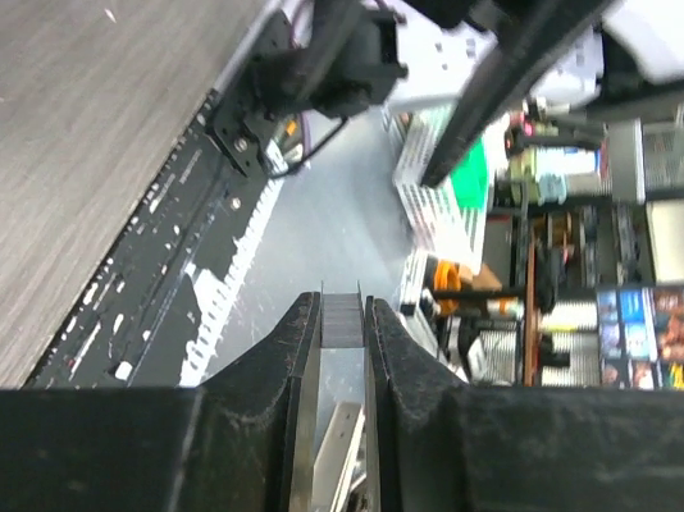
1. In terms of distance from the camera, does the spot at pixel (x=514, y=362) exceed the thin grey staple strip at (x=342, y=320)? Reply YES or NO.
YES
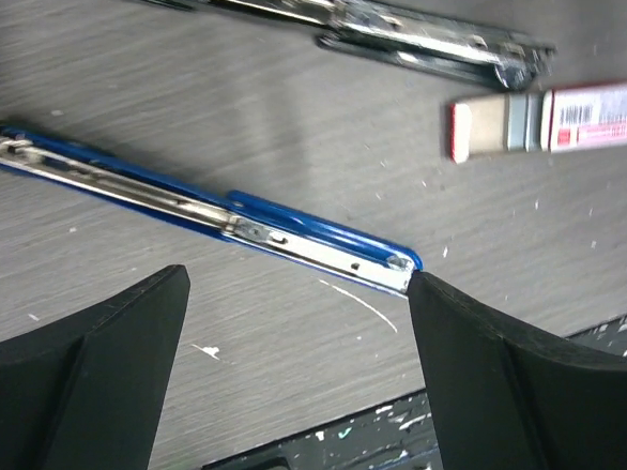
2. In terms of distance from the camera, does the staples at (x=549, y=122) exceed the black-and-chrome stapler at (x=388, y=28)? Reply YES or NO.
YES
